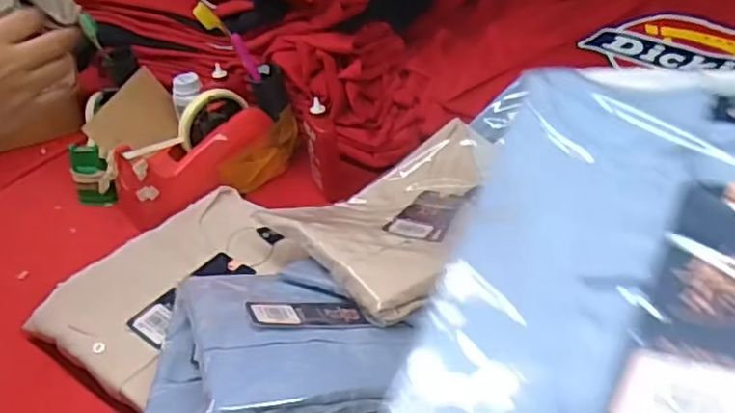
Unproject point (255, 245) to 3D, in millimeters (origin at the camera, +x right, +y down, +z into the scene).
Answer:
(-115, 40, 681)

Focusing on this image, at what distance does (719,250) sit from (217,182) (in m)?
0.604

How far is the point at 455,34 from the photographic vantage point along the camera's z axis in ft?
2.598

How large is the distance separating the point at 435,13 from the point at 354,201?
298 millimetres

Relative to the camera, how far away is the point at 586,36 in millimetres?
749

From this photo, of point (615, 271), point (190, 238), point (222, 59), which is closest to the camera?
point (615, 271)

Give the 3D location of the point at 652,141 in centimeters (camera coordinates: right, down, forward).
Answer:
(12.9, -3.0, 30.2)

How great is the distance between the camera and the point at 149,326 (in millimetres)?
586

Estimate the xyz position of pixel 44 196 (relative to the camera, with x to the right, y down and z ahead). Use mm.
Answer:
(-395, -12, 813)

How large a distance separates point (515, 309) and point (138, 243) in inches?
20.06

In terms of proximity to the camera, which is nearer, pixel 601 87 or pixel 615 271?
pixel 615 271

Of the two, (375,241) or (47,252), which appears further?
(47,252)

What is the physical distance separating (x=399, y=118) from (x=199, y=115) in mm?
230

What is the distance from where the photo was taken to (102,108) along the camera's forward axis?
31.73 inches

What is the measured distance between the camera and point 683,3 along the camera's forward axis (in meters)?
0.751

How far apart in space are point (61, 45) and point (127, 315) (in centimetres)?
24.2

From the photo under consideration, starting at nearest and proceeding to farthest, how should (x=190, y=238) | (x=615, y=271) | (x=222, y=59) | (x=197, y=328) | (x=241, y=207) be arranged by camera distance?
1. (x=615, y=271)
2. (x=197, y=328)
3. (x=190, y=238)
4. (x=241, y=207)
5. (x=222, y=59)

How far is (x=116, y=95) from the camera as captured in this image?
0.816m

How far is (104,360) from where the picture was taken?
0.557 m

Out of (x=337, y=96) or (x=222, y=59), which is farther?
(x=222, y=59)

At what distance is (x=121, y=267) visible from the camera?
64.5 cm

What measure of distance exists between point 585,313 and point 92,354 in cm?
45.0

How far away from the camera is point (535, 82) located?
368mm
